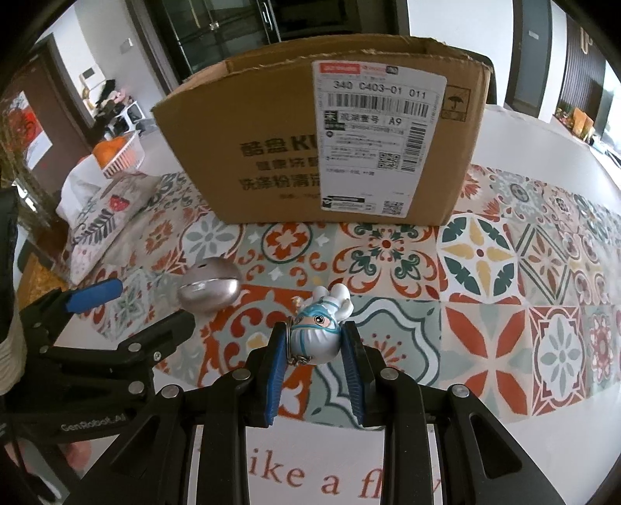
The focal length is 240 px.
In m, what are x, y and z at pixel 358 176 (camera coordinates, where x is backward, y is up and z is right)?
(-0.165, 0.067, 0.033)

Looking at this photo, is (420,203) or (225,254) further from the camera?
(225,254)

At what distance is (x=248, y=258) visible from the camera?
222mm

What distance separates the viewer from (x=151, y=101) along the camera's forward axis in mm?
1144

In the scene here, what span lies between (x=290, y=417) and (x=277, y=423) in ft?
0.038

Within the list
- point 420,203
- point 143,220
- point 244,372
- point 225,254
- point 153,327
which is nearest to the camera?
point 244,372

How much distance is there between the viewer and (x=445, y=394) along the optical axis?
0.217 feet

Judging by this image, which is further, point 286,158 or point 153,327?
point 286,158

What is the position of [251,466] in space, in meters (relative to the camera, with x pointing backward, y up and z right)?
(-0.128, -0.148, -0.047)

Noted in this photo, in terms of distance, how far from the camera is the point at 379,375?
0.076 metres

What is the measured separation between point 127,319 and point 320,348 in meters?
0.246

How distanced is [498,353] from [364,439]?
12.1 cm

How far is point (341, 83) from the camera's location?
0.338 ft

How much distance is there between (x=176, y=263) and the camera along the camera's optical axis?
239 mm

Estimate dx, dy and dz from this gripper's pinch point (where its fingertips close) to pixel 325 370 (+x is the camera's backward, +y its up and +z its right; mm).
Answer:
(-31, -37, 7)

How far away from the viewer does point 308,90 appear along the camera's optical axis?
109 mm

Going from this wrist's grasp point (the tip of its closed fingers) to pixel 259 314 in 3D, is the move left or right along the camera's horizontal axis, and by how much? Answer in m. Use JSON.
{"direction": "left", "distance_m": 0.046}

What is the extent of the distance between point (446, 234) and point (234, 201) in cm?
20.0

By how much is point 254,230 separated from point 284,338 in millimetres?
158

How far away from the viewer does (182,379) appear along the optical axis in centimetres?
17.1

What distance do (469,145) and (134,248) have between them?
395mm

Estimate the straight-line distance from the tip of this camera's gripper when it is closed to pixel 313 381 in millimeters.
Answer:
53

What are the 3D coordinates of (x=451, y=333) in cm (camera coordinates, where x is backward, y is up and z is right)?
(-15.5, -4.9, 10.4)

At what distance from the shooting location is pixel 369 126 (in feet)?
0.415

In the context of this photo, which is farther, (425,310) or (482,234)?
(482,234)

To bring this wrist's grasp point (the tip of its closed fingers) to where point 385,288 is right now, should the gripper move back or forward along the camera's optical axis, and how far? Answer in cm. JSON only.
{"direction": "forward", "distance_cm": 5.4}

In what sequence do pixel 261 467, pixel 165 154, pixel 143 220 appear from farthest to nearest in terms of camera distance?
pixel 165 154 > pixel 143 220 > pixel 261 467
